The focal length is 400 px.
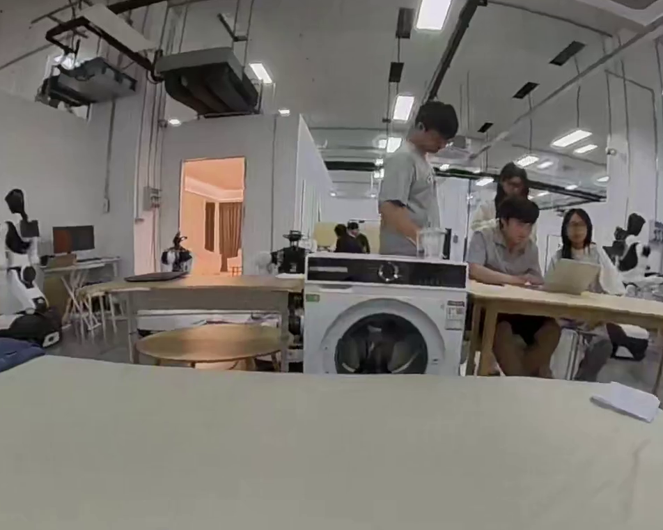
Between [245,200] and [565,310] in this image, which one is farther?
[245,200]

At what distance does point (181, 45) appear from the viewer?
5.95m

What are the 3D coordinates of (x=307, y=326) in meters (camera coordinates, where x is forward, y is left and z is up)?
(1.410, 0.087, -0.220)

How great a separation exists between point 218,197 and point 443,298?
6.15 metres

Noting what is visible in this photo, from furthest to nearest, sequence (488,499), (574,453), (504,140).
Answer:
(504,140) → (574,453) → (488,499)

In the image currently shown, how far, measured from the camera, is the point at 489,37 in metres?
6.54

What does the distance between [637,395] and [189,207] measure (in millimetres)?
7024

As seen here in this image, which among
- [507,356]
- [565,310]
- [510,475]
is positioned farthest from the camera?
[507,356]

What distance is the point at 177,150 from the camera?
6350mm

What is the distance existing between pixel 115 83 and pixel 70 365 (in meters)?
5.67

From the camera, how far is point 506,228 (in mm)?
2113

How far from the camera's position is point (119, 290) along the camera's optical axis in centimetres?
150.9

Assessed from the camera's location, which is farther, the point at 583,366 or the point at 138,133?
the point at 138,133

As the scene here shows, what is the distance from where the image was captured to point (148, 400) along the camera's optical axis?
70.7cm

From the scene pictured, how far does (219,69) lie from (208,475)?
5532mm

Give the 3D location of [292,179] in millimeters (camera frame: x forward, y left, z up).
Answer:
(6334, 615, 1388)

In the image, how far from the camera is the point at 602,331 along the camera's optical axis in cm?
212.6

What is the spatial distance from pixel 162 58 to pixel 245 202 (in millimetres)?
2614

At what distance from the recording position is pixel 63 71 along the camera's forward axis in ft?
14.60

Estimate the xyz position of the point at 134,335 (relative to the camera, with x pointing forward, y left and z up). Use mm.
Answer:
(1759, 961, -297)

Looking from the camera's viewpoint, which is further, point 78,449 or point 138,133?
point 138,133

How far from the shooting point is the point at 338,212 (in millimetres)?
8731

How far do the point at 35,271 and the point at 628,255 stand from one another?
19.457ft
